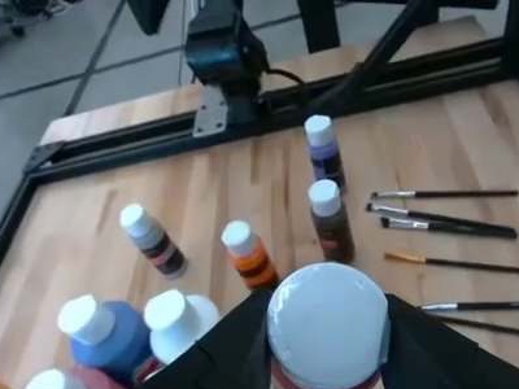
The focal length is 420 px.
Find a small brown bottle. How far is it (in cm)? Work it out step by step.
Location: (328, 214)
Endpoints: (316, 227), (347, 217)
Apparent size = sqrt((347 - 316)^2 + (227 - 217)^2) = 33 px
Physical size: about 3.0 cm
Distance from the camera = focal length * physical size / apparent size = 420 * 3.0 / 33 = 38.2 cm
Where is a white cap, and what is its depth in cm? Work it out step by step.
Location: (83, 319)
Endpoints: (65, 303), (105, 338)
Apparent size = sqrt((105 - 65)^2 + (338 - 303)^2) = 53 px
Physical size: about 3.4 cm
Distance from the camera = focal length * physical size / apparent size = 420 * 3.4 / 53 = 26.9 cm
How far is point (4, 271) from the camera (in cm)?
57.0
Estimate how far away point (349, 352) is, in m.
0.086
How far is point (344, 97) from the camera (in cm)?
56.6
